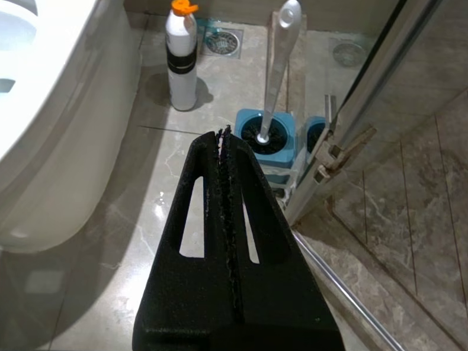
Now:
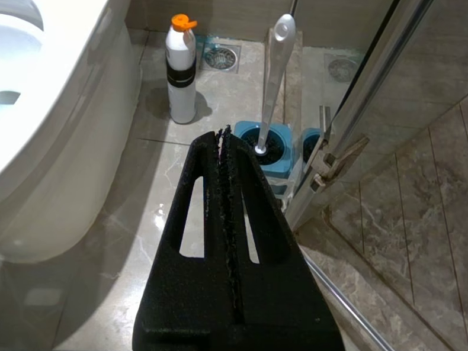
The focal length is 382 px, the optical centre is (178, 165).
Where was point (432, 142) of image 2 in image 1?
[438, 130]
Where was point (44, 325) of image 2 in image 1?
[44, 315]
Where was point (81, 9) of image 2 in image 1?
out of view
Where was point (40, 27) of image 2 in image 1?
[34, 12]
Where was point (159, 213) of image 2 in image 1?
[159, 202]
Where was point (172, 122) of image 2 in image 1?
[172, 109]
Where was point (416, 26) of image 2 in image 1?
[432, 13]
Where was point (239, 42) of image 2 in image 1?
[241, 26]
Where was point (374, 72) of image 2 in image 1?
[385, 62]
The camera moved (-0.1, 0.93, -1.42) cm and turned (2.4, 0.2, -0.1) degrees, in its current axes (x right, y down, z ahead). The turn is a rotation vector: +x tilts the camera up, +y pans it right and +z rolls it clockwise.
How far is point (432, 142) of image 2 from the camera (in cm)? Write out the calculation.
Same point in image 1: (438, 130)
Lens distortion: small
Corrected for the turn = (438, 130) rotated by (-2.4, -0.2, 0.1) degrees = (435, 147)
Disparity in y = 147 − 142 = 5 px, too small to triangulate
Estimated depth ≈ 83.4 cm
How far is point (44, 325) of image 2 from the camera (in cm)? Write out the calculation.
Same point in image 1: (44, 315)
Lens distortion: small
Corrected for the turn = (44, 315) rotated by (-2.4, -0.2, 0.1) degrees = (40, 334)
Disparity in y = 334 − 325 = 9 px, too small to triangulate
Estimated depth ≈ 68.8 cm
